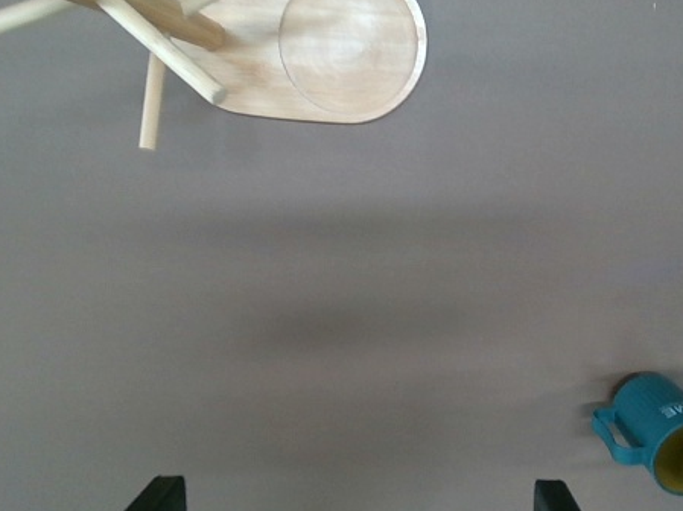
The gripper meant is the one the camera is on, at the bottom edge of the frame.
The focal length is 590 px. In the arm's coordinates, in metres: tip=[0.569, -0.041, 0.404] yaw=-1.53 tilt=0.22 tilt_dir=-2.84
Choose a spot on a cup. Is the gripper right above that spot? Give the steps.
Cup: at (654, 418)
Where the gripper would land: (363, 205)
Gap right in the image ≈ 0.250 m
Gap up in the image ≈ -0.179 m
Image right, in the arm's axes = (cos(yaw), sin(yaw)) = (cos(-1.53), sin(-1.53)) = (0.041, -0.999)
Image up, in the arm's axes = (-sin(yaw), cos(yaw)) = (0.999, 0.041)
Move = gap right · image right + gap up · image up = 0.250 · (0.041, -0.999) + (-0.179) · (0.999, 0.041) = (-0.169, -0.257) m
Goal = tip + move = (0.569, -0.041) + (-0.169, -0.257) = (0.400, -0.298) m
Distance to move = √((-0.169)² + (-0.257)²) = 0.308 m
Lined up (within 0.02 m)? 0.308 ≥ 0.02, so no
